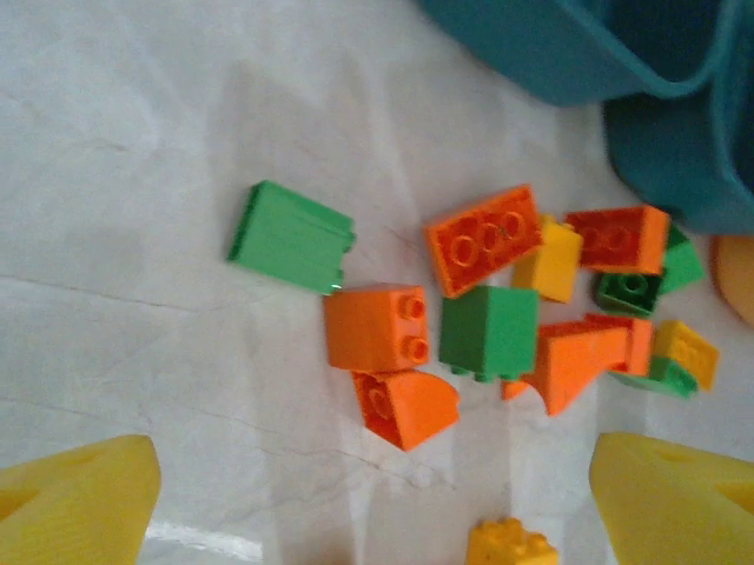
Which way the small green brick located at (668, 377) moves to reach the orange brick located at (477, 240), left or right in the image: left.
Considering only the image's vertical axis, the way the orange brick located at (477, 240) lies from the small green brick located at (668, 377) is up.
